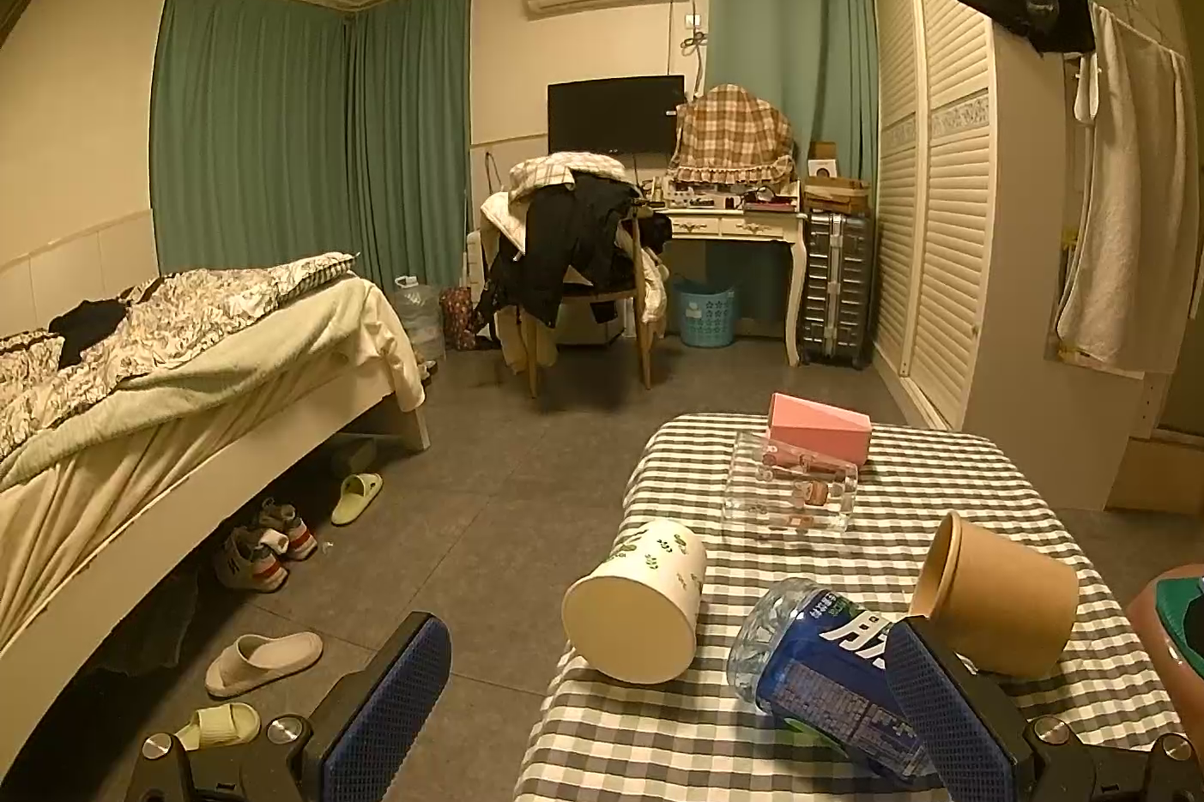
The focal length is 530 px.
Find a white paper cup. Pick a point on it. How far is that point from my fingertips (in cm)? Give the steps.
Where the fingertips would meet: pixel (666, 606), depth ≈ 13.1 cm
White paper cup: pixel (632, 614), depth ≈ 25.4 cm
Ahead = object depth - fingertip depth = 25.4 - 13.1 = 12.3 cm
Right of the fingertips ≈ -1.7 cm
Down from the fingertips ≈ 3.7 cm
Straight-line distance = √(ahead² + right² + down²) = √(12.3² + (-1.7)² + 3.7²) = 13.0 cm
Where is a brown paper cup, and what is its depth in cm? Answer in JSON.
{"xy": [1003, 602], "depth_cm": 22.6}
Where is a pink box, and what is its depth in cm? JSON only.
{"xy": [822, 428], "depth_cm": 45.6}
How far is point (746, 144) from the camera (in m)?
2.173
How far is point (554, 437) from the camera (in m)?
1.714
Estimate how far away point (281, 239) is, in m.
2.245
